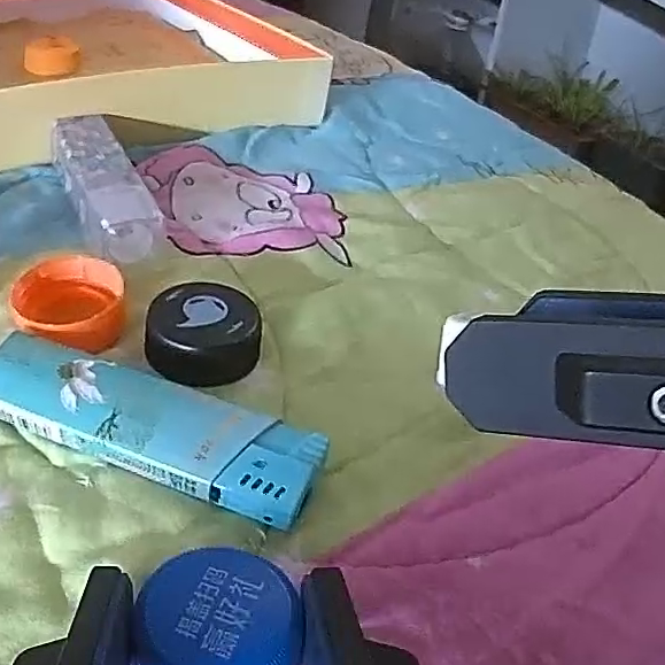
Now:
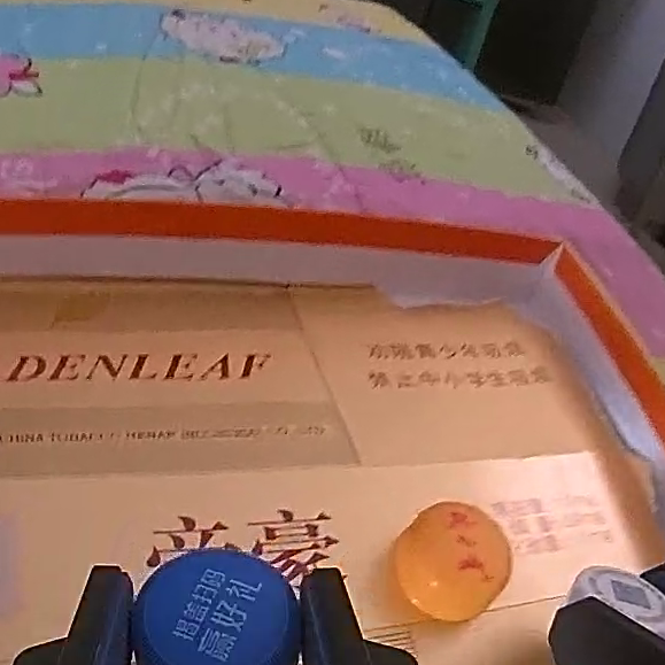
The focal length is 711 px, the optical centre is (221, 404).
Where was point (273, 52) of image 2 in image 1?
out of view
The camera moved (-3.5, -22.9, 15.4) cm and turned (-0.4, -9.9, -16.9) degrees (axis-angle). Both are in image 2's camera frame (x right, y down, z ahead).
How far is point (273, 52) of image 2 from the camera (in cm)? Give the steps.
Same point in image 1: out of view, so can't triangulate
Depth by eye ≈ 44.4 cm
